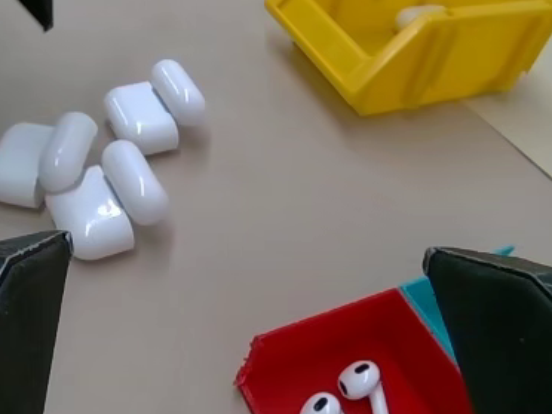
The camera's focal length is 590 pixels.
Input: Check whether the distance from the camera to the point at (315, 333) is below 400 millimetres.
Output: yep
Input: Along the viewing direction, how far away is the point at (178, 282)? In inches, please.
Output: I'd estimate 10.5 inches.
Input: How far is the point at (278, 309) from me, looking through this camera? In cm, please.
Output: It's about 26.8 centimetres away.
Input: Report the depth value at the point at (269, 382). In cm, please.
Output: Roughly 23.8 centimetres from the viewpoint.
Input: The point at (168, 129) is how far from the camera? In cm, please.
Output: 31.3 centimetres or so.
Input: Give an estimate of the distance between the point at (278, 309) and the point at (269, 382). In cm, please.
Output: ~3.9 centimetres
